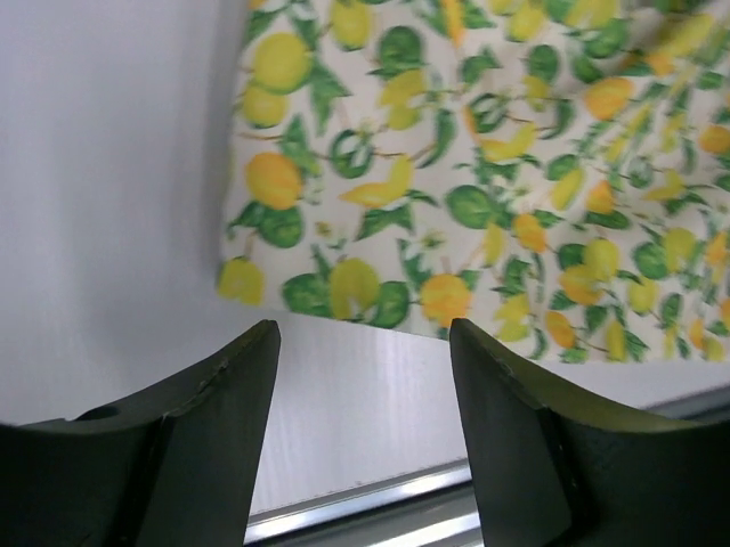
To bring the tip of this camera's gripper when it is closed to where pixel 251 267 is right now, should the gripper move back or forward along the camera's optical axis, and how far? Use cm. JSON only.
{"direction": "forward", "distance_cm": 3.7}

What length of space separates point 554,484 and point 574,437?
0.040 ft

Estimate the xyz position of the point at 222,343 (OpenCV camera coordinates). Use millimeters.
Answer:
(-63, 30, 196)

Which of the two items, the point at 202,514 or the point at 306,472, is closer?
the point at 202,514

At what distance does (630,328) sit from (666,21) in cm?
16.8

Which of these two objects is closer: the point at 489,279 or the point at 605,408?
the point at 605,408

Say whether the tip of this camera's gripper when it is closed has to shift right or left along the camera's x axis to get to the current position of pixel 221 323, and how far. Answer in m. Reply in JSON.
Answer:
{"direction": "left", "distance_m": 0.061}

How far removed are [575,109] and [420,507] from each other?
21.9cm

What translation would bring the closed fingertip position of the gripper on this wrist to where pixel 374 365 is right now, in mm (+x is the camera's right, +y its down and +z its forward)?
(6, 26, 70)

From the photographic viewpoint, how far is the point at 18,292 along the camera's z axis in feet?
0.57

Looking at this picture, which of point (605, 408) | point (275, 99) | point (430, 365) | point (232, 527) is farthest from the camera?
point (430, 365)

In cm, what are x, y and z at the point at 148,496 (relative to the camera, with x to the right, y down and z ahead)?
(-3.1, 3.2, 6.3)

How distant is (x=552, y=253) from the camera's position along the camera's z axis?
0.23 meters

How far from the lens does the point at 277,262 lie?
18.8 cm

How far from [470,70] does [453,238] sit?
3.15 inches

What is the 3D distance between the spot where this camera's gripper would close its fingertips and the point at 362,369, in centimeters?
7.3

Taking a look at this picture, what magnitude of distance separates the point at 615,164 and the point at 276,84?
0.587 ft

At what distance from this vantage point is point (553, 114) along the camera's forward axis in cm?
22.1

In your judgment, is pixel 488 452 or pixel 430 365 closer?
pixel 488 452

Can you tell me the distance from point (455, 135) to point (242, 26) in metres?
0.10

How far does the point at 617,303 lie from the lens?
0.24 meters

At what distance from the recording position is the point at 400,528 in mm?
225

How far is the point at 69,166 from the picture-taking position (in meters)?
0.17

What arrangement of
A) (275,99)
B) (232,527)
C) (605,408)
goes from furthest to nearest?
(275,99) > (232,527) > (605,408)

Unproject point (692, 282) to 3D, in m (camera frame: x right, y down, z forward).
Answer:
(0.195, 0.004, 0.263)

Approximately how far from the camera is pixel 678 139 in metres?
0.25

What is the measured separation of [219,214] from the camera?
191 mm
